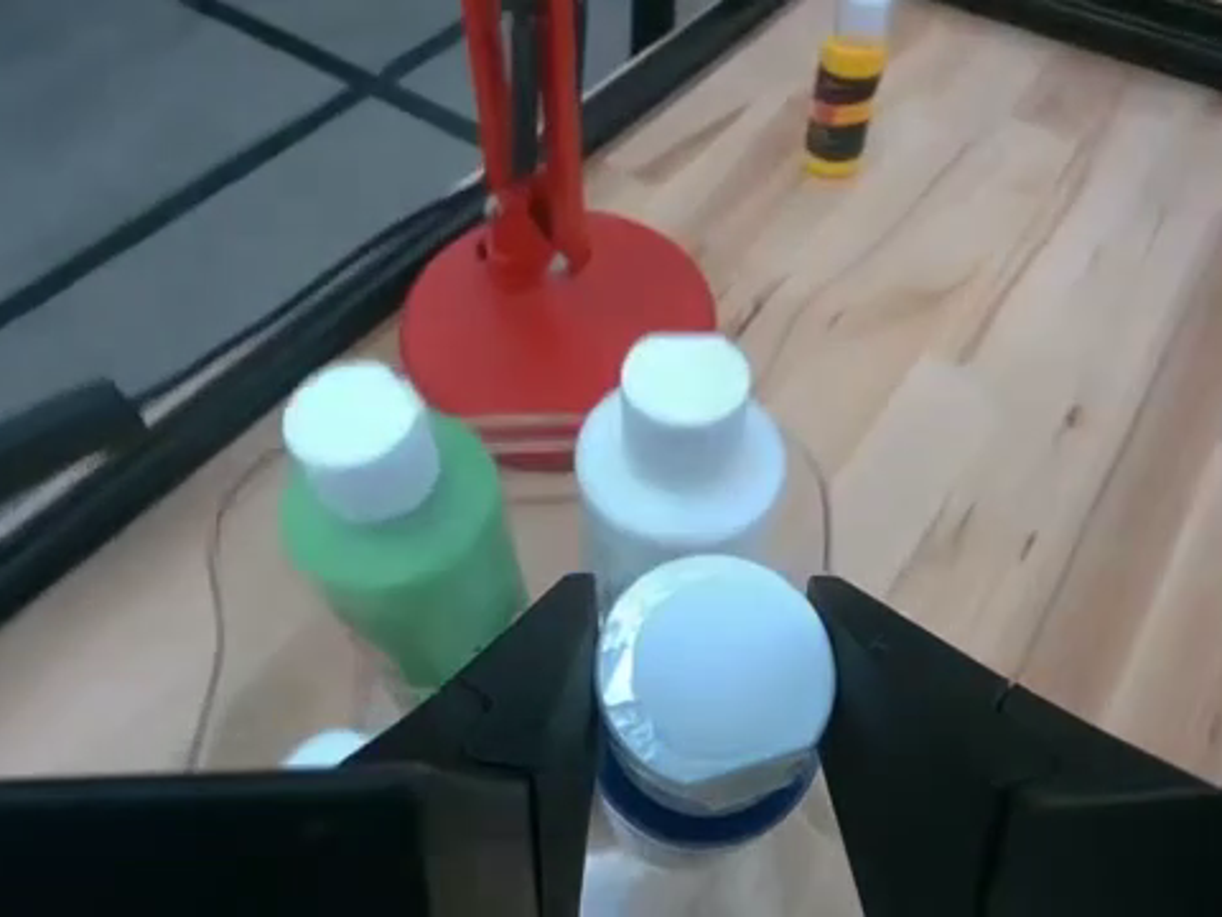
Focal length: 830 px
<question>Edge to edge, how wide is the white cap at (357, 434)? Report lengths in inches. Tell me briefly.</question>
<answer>Width-wise, the white cap at (357, 434) comes in at 1.0 in.</answer>
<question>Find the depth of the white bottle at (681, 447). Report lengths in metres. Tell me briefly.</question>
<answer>The white bottle at (681, 447) sits 0.170 m from the camera.</answer>
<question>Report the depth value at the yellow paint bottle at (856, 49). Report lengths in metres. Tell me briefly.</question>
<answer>Measured from the camera, the yellow paint bottle at (856, 49) is 0.419 m away.</answer>
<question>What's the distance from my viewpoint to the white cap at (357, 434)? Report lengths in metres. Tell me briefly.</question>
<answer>From where the picture was taken, the white cap at (357, 434) is about 0.161 m away.</answer>
